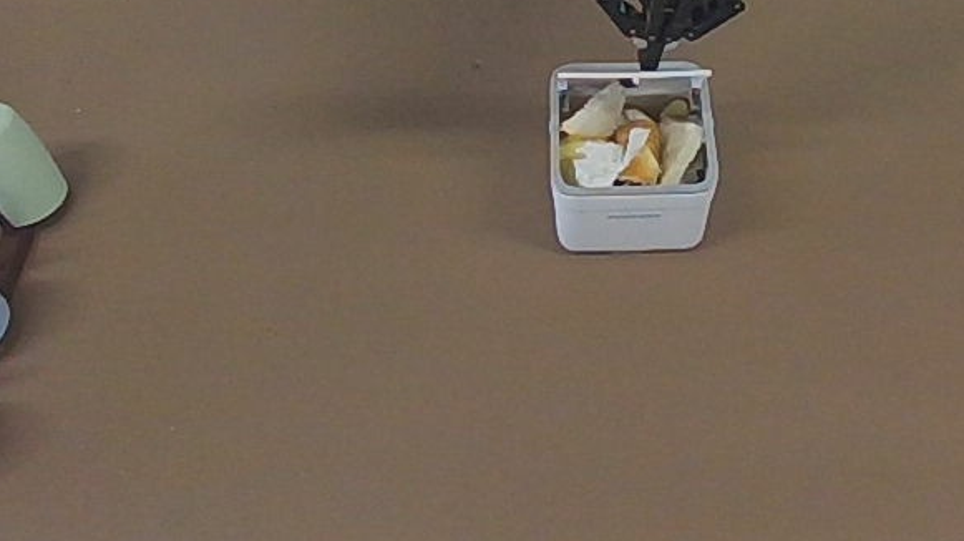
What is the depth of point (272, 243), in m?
0.992
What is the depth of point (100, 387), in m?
0.901
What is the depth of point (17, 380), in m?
0.904
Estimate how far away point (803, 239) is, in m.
1.007
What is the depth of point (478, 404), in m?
0.901
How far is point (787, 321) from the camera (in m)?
0.953
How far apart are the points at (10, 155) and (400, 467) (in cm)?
45.9
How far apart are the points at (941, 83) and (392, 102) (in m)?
0.599
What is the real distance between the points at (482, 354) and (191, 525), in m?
0.273
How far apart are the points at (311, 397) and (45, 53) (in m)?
0.529
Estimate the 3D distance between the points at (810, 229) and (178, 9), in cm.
75.1
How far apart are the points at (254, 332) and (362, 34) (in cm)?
36.8
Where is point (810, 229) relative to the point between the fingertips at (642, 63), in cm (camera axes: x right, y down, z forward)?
17.1, 15.7, 12.1
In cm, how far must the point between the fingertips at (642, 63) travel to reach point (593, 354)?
26.9
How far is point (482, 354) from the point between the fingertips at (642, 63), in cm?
30.1
